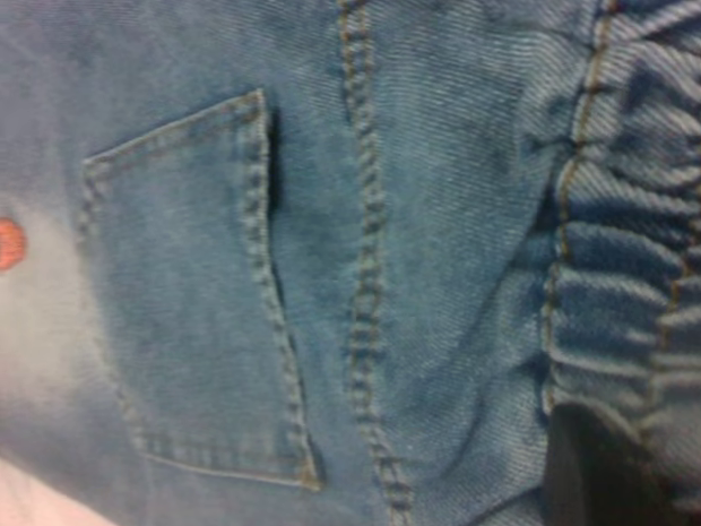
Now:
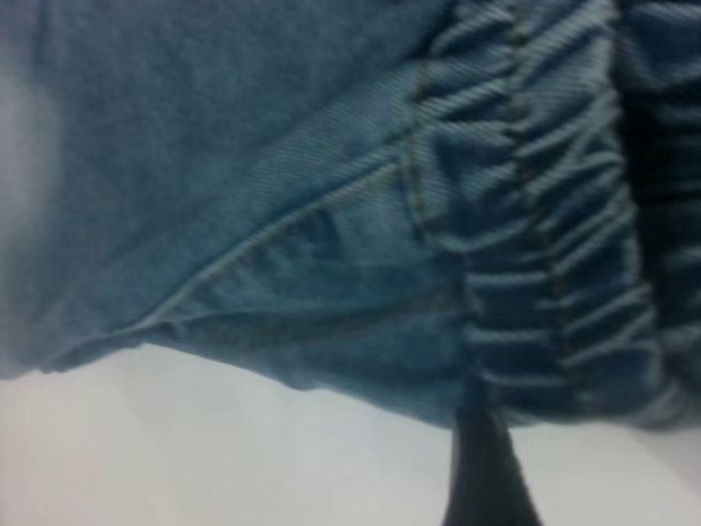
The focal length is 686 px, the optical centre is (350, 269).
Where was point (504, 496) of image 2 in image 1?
on the gripper
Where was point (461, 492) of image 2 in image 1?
on the gripper
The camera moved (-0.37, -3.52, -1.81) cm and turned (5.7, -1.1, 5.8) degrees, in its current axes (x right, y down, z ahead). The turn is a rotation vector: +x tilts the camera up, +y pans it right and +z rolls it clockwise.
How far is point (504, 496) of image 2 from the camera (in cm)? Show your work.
Same point in image 1: it moves with the camera, so can't triangulate
Depth by eye ≈ 9.2 cm
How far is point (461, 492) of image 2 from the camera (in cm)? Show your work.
Same point in image 1: it moves with the camera, so can't triangulate
Depth by eye ≈ 9.4 cm
